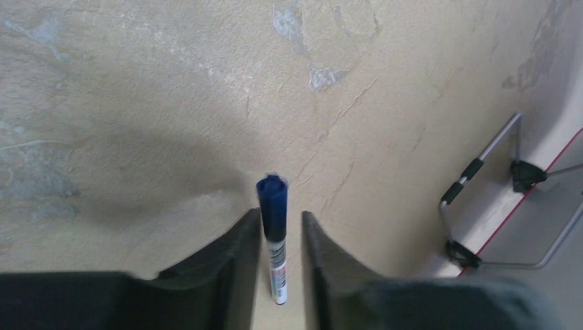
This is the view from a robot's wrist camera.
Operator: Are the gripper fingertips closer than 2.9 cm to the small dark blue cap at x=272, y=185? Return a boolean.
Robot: False
